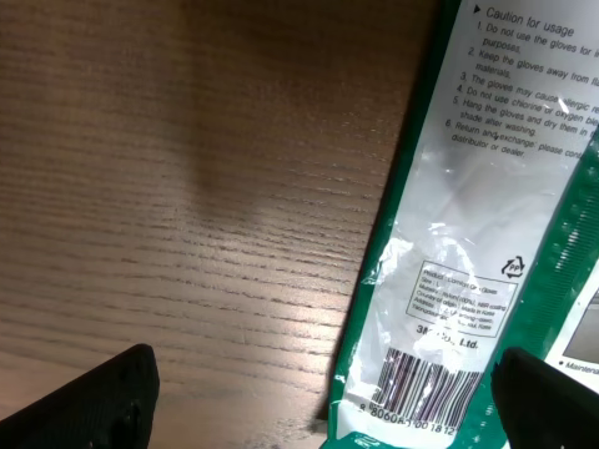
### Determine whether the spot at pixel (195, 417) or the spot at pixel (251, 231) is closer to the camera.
the spot at pixel (251, 231)

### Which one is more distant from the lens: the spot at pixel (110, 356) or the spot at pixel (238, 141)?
the spot at pixel (110, 356)

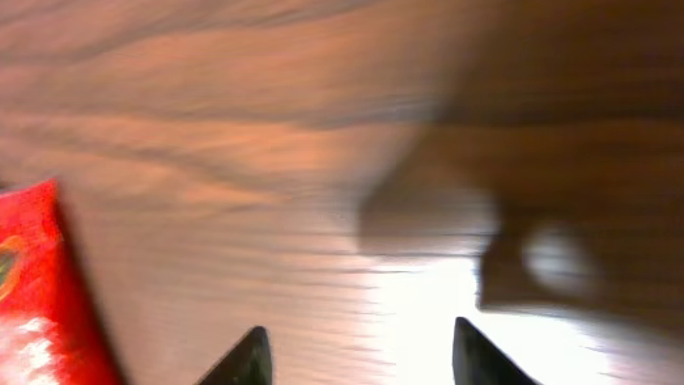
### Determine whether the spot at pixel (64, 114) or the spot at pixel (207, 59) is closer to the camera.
the spot at pixel (207, 59)

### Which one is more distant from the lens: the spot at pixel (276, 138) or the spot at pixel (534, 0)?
the spot at pixel (276, 138)

